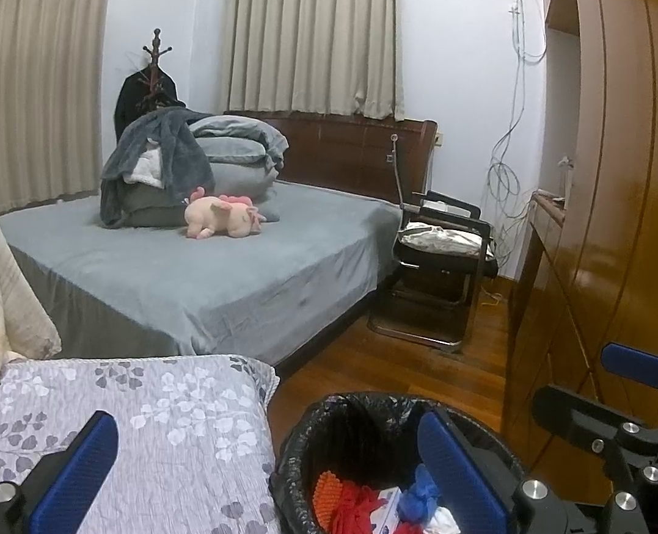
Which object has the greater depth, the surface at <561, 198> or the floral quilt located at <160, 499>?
The surface at <561, 198> is farther.

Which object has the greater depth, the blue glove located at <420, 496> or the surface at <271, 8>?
The surface at <271, 8> is farther.

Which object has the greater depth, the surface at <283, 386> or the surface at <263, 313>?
The surface at <283, 386> is farther.

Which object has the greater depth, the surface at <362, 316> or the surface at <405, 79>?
The surface at <405, 79> is farther.

